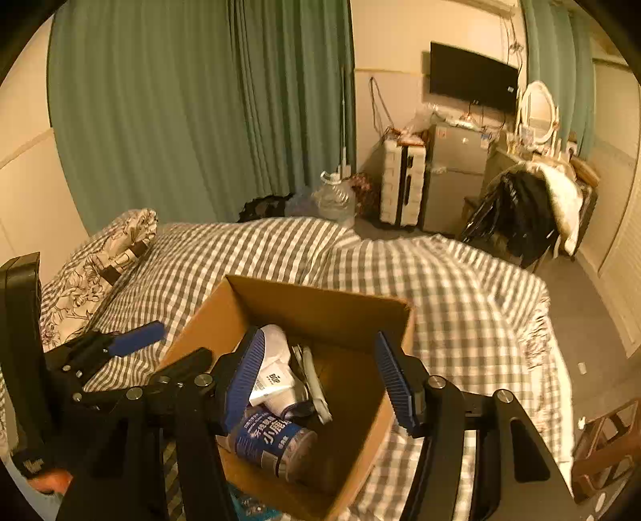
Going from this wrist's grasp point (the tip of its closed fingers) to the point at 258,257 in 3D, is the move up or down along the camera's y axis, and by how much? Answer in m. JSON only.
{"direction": "up", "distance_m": 0.056}

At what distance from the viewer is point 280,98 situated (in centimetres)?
167.0

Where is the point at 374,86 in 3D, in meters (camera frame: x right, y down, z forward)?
(0.408, -1.367, 1.453)

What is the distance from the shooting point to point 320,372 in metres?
0.274

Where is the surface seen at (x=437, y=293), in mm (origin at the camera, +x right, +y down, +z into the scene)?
(131, 27, 256)

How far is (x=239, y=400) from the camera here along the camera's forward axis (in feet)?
0.254

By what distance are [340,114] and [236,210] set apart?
116.3 cm

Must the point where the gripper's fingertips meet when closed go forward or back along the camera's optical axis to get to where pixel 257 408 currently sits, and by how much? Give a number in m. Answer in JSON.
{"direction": "forward", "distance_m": 0.084}

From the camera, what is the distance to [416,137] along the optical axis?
54.68 inches

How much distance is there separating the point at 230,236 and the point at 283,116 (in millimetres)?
1825

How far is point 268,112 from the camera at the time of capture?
1.753 m

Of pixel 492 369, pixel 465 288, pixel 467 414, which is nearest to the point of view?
pixel 467 414

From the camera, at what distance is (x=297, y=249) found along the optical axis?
40.9 centimetres

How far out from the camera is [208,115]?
1307 mm

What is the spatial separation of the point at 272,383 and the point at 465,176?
1.710 meters

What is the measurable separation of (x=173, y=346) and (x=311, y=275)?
0.719 ft

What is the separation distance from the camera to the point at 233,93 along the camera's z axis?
1.535 m

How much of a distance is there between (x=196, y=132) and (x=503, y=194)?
1.702 metres

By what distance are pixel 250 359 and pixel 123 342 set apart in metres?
0.150

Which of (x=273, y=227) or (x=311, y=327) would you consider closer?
(x=311, y=327)

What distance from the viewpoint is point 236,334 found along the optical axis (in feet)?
1.018

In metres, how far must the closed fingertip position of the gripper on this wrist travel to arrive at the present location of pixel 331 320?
0.121

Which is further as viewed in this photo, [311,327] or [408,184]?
[408,184]

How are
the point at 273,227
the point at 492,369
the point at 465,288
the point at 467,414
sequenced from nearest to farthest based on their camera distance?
the point at 467,414, the point at 492,369, the point at 465,288, the point at 273,227

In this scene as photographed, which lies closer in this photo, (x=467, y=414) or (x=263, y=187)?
(x=467, y=414)

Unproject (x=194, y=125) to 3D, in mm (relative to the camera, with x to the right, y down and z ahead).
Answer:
(-779, -892, 1203)

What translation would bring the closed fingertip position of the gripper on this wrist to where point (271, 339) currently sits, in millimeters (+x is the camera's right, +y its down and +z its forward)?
(-56, 42, 135)
